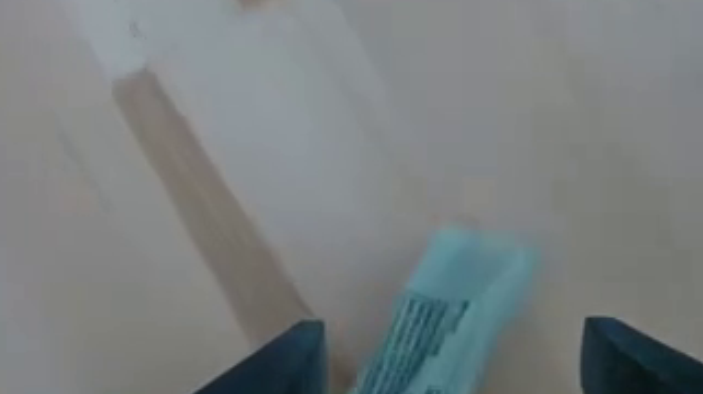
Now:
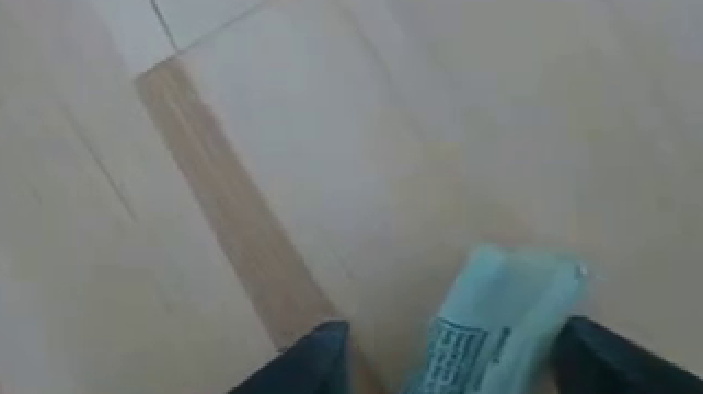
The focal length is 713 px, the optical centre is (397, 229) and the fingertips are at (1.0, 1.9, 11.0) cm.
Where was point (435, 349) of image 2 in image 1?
[399, 319]
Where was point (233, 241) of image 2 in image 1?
[207, 240]
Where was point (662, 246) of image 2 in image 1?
[597, 231]
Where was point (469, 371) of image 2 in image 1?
[430, 338]
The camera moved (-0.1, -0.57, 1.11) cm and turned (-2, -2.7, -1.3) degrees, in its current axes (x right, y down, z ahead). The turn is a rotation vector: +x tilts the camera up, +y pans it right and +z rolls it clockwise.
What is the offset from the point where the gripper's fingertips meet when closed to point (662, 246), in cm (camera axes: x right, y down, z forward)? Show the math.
Same point in image 1: (597, 231)
Lens distortion: small
With the camera's turn undone = (597, 231) rotated by (2, 2.7, 1.3) degrees = (634, 211)
Shift in y = 211 − 246 = -35 px
Pixels from centre = 211 − 229 = -18 px
Depth = (focal length × move down − pixels from centre × move ahead) / shift = (713 × (-0.57) − (-18) × 1.11) / (-35) = (-406.41 − (-19.98)) / (-35) = -386.43 / (-35) = 11.0 cm
Right of the camera = (x − centre x) × depth / focal length = (662 − 397) × 11.0 / 713 = 4.1 cm
Down from the camera = (y − centre y) × depth / focal length = (246 − 229) × 11.0 / 713 = 0.3 cm
From the fingertips = (right, down, depth) − fingertips = (4.1, 0.3, 11.0) − (1.0, 1.9, 11.0) = (3.1, -1.6, 0.0) cm
Is that point where the fingertips would close? maybe
